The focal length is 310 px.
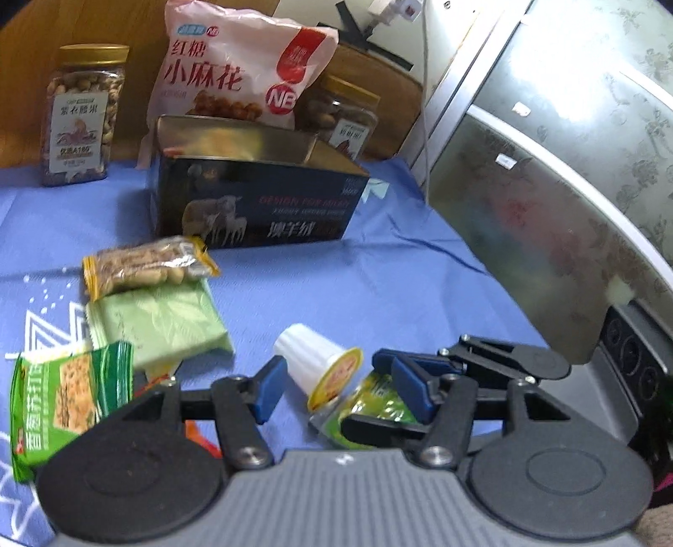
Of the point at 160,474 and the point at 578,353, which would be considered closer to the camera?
the point at 160,474

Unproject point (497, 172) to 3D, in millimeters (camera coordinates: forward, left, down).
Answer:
(538, -303, -228)

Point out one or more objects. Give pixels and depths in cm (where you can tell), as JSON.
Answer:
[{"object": "yellow lid", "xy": [336, 379]}, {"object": "green snack pouch", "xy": [374, 406], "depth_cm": 17.4}, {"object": "pink bag", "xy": [236, 67], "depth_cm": 28.3}, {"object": "open dark tin box", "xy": [256, 202], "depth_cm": 24.6}]

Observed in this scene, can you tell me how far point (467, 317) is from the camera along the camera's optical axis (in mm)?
350

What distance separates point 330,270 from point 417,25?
0.522 m

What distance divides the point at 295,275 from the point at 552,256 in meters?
0.481

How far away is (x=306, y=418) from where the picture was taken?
177 mm

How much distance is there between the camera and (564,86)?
39.2 centimetres

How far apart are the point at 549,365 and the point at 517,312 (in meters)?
0.292

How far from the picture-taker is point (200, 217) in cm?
22.3

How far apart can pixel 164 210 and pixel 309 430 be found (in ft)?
0.605

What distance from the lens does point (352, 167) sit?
325 millimetres

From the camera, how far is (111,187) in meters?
0.257

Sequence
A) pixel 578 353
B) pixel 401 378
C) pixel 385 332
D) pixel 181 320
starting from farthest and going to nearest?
pixel 578 353
pixel 385 332
pixel 181 320
pixel 401 378

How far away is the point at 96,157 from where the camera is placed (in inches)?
9.36

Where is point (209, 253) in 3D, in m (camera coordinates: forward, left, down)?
(0.236, 0.110, -0.028)

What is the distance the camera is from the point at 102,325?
0.139 meters

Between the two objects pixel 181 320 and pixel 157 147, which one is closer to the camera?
pixel 181 320
